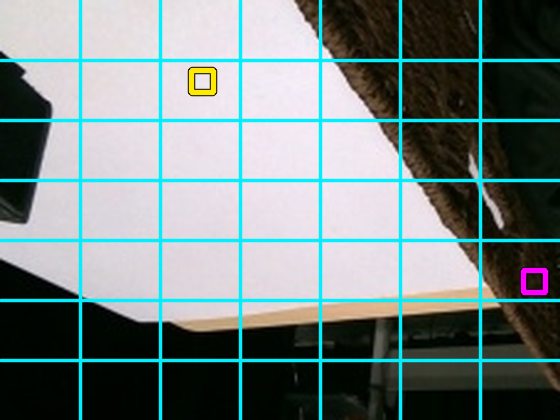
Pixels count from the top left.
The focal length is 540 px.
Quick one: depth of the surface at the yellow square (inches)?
~13.1 inches.
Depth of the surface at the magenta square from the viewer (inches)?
~11.9 inches.
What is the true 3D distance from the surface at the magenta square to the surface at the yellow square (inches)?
~9.2 inches.
